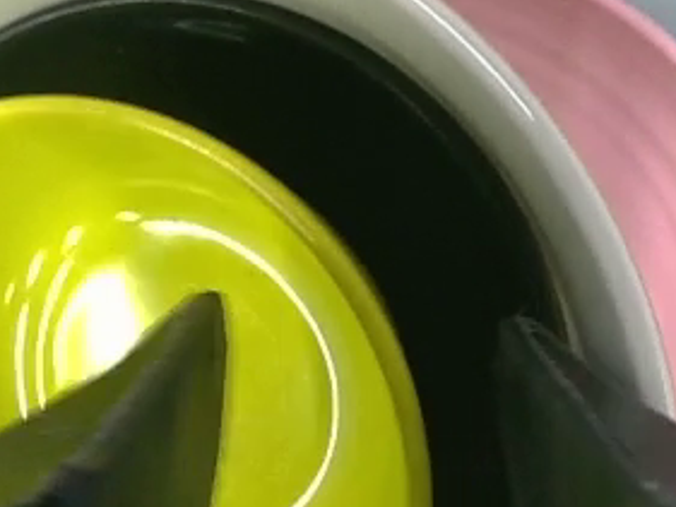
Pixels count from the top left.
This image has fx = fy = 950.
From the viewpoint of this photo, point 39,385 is 17.5 cm away.
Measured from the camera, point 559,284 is 13.9 cm away.
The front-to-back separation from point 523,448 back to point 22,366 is 4.6 cm.
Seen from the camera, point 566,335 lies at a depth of 14.1 cm.
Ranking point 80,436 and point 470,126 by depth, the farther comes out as point 470,126.
